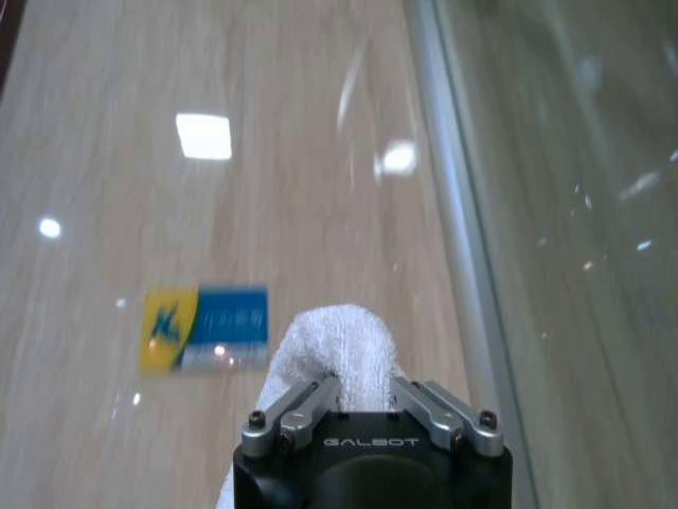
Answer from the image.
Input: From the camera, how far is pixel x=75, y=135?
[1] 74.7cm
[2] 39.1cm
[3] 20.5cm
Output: 2
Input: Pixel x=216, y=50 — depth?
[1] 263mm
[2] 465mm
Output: 2
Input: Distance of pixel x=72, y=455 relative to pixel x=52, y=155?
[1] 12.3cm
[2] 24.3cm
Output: 2
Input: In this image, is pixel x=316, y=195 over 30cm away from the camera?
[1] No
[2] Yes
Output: 2
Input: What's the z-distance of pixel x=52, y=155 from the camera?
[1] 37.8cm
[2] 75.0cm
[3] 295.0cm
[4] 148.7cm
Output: 1
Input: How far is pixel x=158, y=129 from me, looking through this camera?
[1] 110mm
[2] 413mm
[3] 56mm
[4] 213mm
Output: 2
